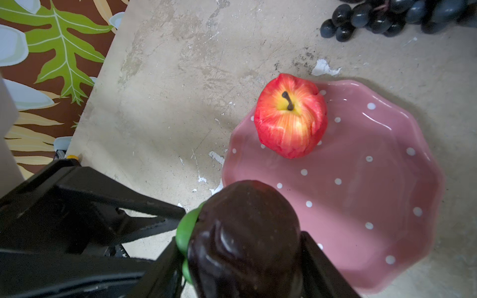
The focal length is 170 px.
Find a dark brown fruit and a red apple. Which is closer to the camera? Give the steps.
Dark brown fruit: pixel (245, 227), depth ~ 7.1 cm
Red apple: pixel (290, 116), depth ~ 13.5 cm
Compare the depths: 7.1 < 13.5
Closer to the camera: dark brown fruit
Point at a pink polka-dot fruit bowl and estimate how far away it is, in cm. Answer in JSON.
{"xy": [361, 180], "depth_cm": 16.2}
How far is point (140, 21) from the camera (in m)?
0.42
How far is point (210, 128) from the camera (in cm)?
26.6
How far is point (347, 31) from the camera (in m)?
0.19
